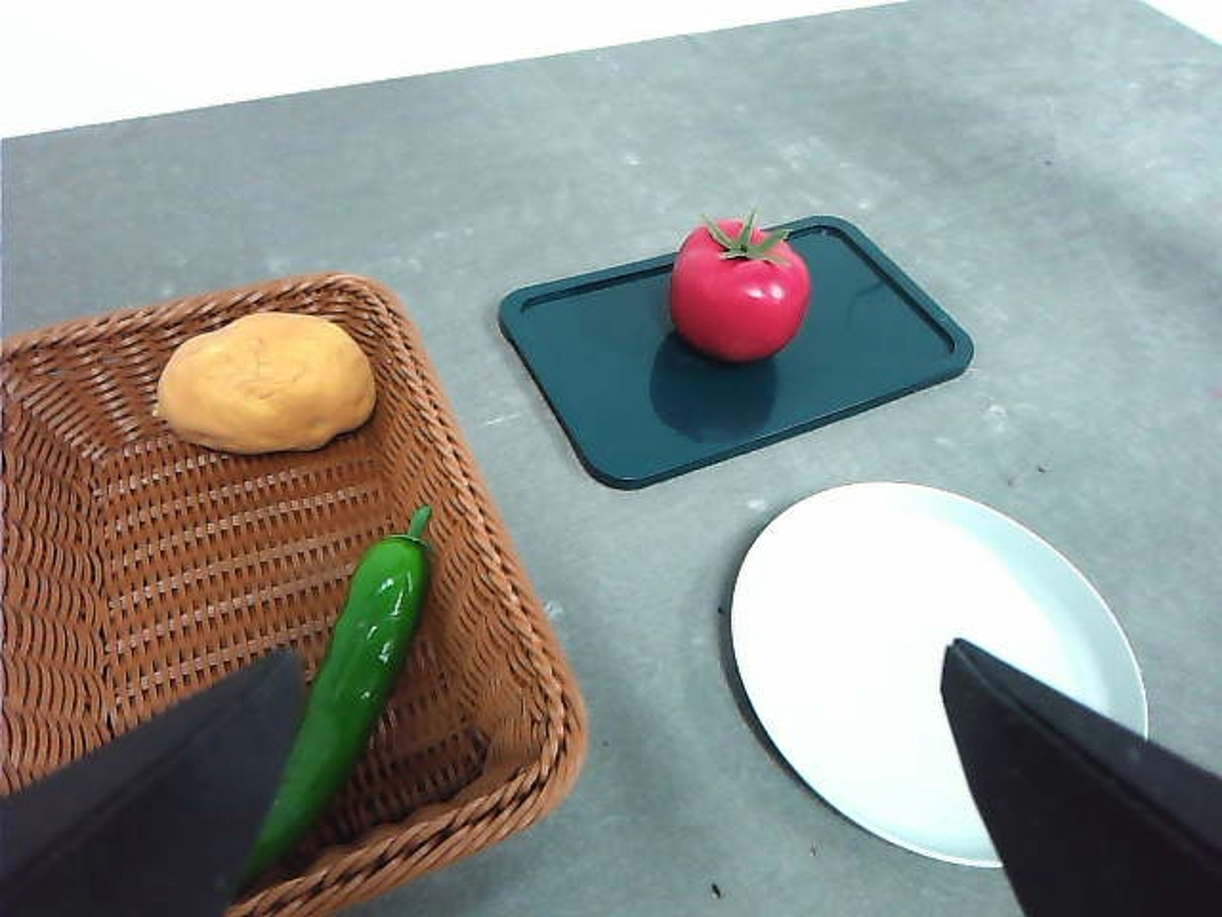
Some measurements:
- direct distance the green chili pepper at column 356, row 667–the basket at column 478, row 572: 5.9 cm
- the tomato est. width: 8.2 cm
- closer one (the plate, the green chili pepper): The green chili pepper
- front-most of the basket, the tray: The basket
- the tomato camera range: 47.9 cm
